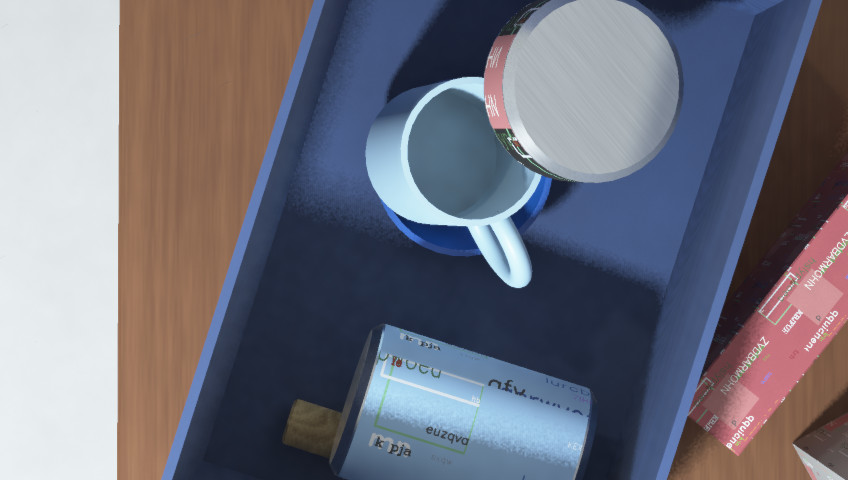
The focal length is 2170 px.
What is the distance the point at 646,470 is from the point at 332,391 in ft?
0.638

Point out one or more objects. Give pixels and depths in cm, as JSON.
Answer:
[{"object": "can", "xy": [583, 88], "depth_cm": 94.5}]

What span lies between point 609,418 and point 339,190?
174 millimetres

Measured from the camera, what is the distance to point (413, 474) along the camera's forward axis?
982 mm

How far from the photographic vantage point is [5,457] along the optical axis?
1.673 m

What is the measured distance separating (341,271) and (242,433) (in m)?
0.094

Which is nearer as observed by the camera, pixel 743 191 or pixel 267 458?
pixel 743 191

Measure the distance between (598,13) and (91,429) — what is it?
83.7 cm

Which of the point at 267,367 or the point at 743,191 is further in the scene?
the point at 267,367

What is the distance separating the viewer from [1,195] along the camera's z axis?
1669 millimetres

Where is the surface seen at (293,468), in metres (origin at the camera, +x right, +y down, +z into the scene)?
(-0.064, 0.113, 1.067)

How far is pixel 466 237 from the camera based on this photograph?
3.459 ft

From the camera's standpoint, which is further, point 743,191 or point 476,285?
point 476,285

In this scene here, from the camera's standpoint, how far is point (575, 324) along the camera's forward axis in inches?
41.94

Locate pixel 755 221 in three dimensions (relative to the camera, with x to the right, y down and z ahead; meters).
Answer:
(0.163, -0.009, 1.067)

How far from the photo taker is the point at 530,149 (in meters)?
0.942

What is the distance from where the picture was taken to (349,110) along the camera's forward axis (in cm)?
106.3

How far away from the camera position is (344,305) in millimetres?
1065
